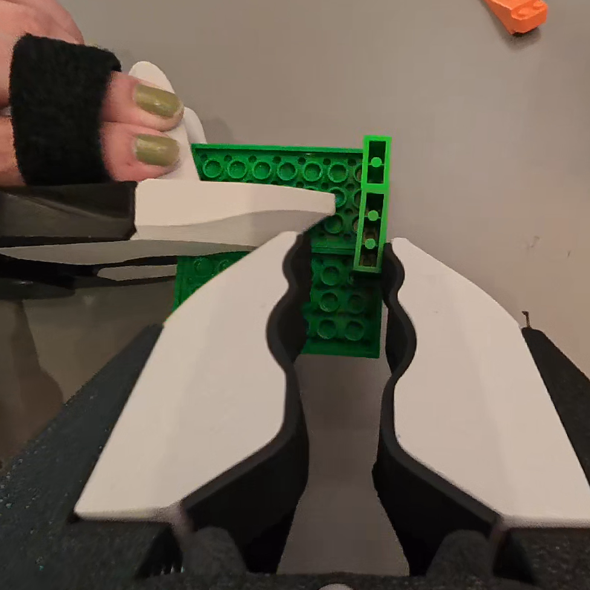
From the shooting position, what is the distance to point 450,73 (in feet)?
0.742

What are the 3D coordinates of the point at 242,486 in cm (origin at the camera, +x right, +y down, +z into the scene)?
(-0.7, 2.6, 6.9)

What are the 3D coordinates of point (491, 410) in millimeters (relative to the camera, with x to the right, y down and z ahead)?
(31, 18, 75)

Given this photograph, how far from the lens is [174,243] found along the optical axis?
0.135 metres

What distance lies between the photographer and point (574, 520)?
6.0 cm

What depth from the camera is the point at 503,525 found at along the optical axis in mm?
60

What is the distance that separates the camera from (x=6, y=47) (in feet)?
0.429

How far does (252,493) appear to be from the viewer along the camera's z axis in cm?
7.0

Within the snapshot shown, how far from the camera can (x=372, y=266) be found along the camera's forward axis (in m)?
0.135

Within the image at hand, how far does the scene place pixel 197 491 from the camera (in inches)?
2.64

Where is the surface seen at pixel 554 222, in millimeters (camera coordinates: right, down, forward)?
(114, -32, 201)

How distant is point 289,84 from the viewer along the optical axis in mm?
241
